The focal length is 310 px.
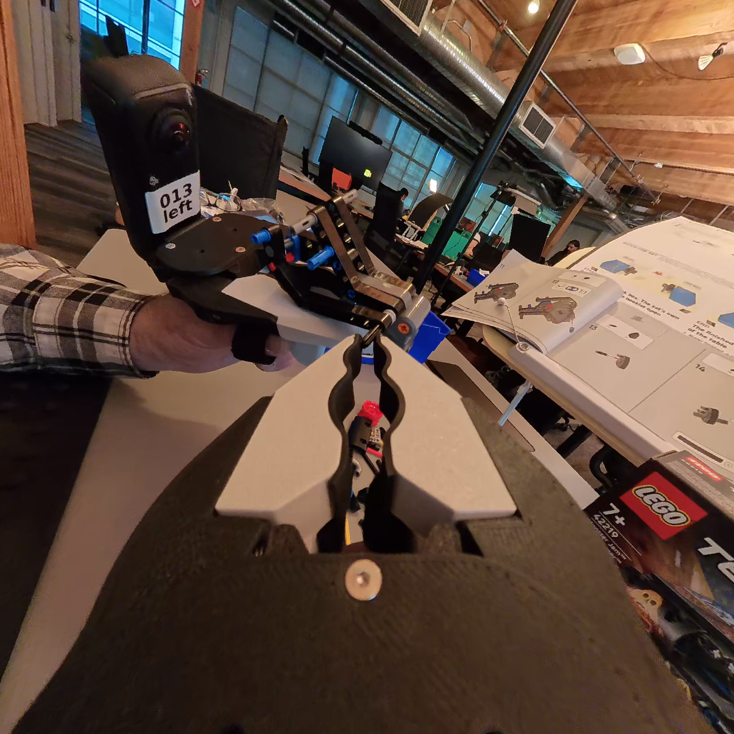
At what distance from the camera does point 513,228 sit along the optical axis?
199.0 cm

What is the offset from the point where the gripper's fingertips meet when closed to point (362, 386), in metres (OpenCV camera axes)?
(-0.007, 0.046, 0.328)

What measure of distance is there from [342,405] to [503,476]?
0.165 ft

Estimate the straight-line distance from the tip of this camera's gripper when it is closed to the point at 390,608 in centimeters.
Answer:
11.8

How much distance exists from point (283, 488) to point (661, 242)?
0.583 metres

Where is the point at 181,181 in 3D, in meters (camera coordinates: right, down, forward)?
(-0.108, -0.108, 0.179)

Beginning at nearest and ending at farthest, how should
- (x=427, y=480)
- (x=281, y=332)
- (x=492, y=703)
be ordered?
(x=492, y=703) < (x=427, y=480) < (x=281, y=332)

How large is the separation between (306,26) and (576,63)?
398.8 centimetres

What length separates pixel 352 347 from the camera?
0.119m

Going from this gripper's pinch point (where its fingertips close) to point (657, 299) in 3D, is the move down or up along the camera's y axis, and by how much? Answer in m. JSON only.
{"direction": "up", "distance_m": 0.064}

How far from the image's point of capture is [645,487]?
199mm

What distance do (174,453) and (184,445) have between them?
0.039ft

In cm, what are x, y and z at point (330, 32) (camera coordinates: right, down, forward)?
(-57.1, -517.9, 476.5)

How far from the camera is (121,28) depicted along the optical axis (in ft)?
6.863

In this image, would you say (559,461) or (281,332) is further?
(559,461)

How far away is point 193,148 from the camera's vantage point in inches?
6.74

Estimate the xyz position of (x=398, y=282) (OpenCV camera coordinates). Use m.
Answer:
(0.018, -0.047, 0.172)

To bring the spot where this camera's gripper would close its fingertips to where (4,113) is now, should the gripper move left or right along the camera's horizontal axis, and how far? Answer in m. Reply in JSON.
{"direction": "left", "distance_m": 0.528}

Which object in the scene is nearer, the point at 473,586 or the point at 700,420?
the point at 473,586

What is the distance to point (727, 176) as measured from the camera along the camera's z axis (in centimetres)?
461.6

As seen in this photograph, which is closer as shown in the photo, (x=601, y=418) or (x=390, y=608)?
(x=390, y=608)

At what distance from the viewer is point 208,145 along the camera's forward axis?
36.45 inches

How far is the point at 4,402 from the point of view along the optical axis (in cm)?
22.5

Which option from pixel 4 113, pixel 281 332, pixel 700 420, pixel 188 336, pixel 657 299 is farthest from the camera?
pixel 4 113

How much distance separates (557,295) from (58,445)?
0.503 m

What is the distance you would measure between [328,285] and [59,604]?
23.2 cm

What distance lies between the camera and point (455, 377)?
668mm
